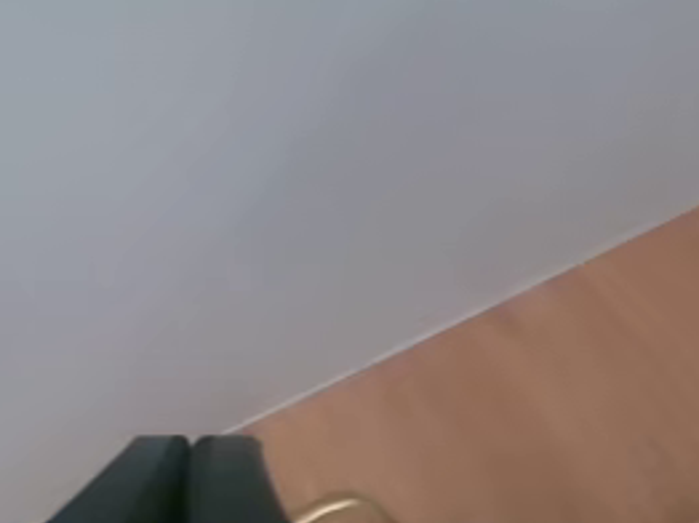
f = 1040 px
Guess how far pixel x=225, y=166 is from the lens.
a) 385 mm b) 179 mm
a
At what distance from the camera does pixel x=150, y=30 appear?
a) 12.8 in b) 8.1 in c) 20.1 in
a
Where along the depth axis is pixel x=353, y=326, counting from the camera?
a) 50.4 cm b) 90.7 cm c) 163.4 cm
a
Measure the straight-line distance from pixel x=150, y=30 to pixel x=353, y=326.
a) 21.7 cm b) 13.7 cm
a
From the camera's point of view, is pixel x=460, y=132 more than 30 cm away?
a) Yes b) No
a
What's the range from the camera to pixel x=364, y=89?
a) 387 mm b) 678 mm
a
